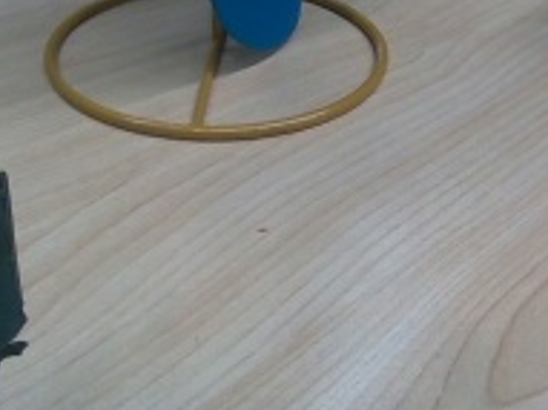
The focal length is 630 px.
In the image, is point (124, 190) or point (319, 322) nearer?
point (319, 322)

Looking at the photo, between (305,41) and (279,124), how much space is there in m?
0.083

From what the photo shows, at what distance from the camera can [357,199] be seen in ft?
0.706

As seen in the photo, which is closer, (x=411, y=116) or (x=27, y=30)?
(x=411, y=116)

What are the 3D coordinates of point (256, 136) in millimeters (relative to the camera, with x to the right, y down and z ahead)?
(-7, -27, 241)

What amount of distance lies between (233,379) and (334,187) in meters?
0.085

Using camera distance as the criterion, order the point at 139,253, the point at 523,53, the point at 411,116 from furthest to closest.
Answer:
1. the point at 523,53
2. the point at 411,116
3. the point at 139,253

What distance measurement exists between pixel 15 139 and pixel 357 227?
5.28 inches

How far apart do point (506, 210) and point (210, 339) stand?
11.1 centimetres

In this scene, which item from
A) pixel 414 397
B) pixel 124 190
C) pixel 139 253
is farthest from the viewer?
pixel 124 190

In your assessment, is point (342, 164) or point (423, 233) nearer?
point (423, 233)

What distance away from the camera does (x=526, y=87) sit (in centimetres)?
28.1

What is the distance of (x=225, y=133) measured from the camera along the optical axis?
0.238 meters

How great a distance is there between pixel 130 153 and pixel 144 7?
0.135 m

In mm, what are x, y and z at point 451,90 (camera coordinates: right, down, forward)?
(78, -51, 275)

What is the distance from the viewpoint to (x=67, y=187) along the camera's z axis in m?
0.215

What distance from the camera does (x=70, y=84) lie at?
0.875 ft

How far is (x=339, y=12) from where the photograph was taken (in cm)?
33.2

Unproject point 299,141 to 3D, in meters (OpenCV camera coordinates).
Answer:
(0.010, -0.025, 0.241)

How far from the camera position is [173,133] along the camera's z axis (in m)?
0.238

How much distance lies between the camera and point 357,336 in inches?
6.72

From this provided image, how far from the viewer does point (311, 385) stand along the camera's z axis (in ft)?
0.521

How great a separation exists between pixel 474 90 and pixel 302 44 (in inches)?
3.31
